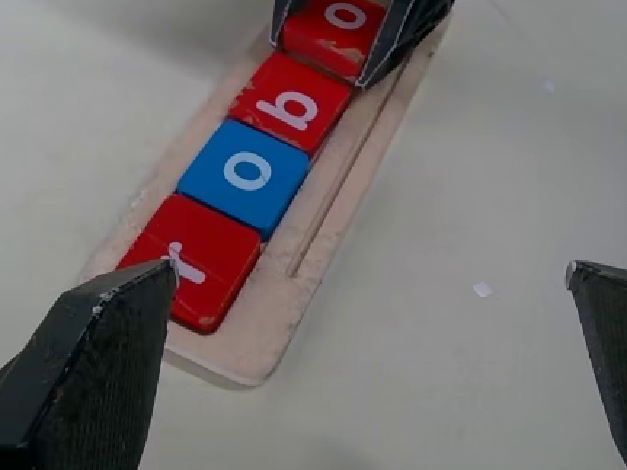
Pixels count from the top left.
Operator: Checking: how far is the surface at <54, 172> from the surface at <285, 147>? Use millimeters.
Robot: 73 mm
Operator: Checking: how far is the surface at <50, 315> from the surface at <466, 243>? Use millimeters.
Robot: 135 mm
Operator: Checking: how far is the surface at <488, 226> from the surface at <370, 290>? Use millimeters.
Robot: 46 mm
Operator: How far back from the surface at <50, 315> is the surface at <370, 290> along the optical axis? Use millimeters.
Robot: 98 mm
